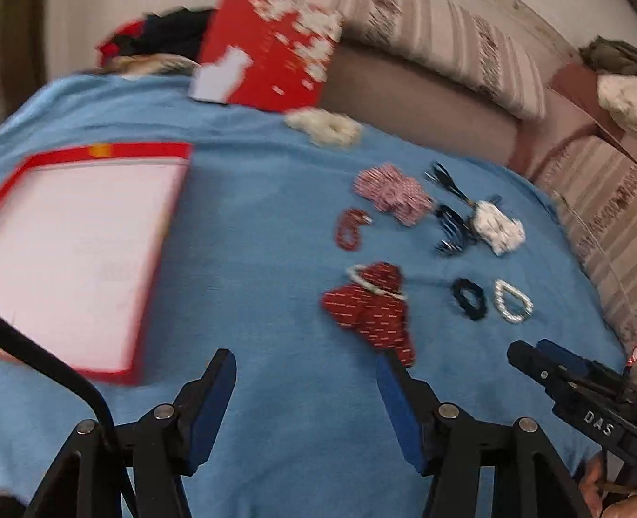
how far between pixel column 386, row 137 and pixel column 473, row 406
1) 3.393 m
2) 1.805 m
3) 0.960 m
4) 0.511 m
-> 4)
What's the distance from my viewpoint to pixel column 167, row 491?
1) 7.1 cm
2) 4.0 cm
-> 2)
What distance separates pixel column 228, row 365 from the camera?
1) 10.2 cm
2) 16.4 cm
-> 1)
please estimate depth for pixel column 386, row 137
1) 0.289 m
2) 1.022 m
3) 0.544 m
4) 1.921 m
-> 3)
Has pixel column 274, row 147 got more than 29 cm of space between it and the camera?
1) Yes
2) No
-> 1)
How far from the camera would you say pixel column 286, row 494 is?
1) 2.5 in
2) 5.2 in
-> 2)
